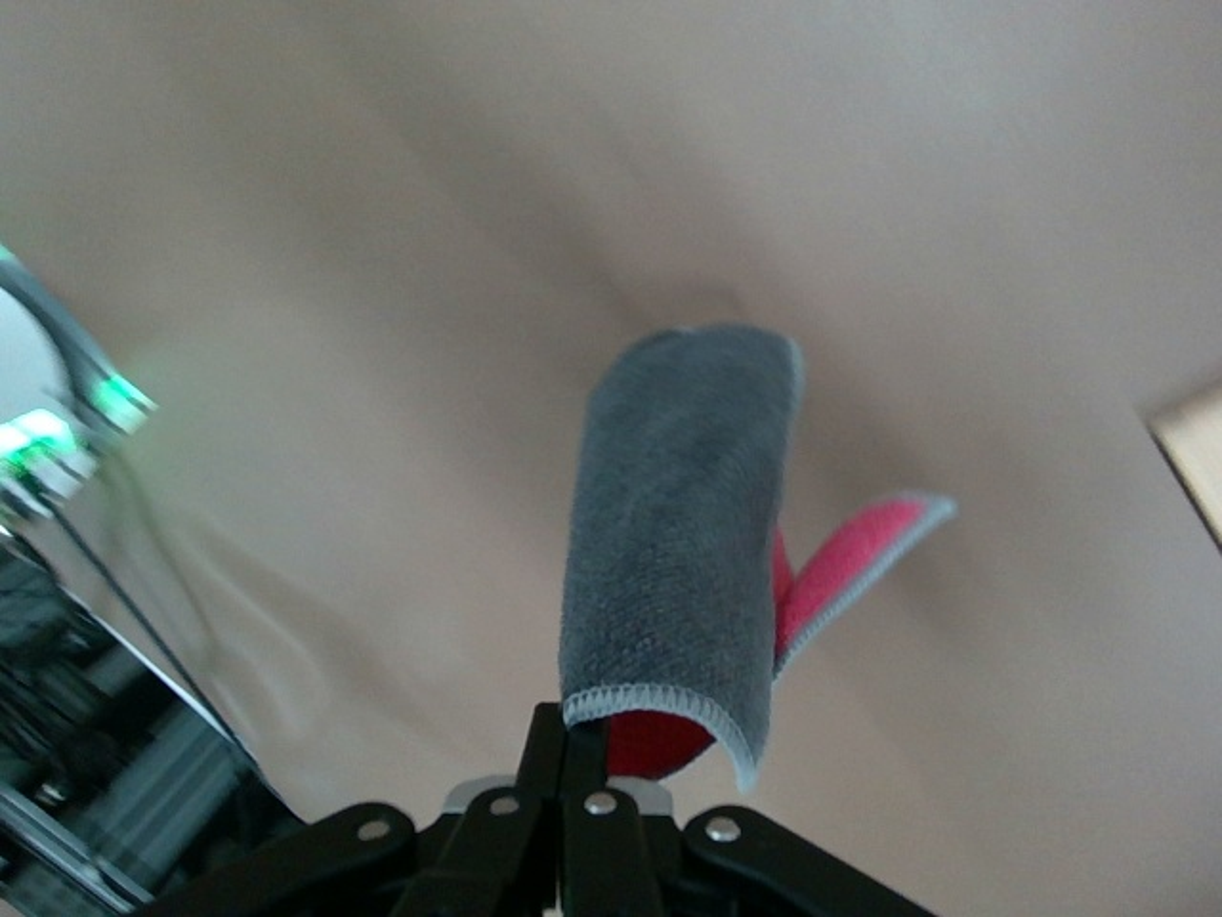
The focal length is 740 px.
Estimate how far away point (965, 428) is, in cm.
47.0
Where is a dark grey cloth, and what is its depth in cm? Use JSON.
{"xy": [669, 629], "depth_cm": 15.8}
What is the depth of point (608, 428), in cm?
23.7
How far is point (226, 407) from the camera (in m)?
0.581
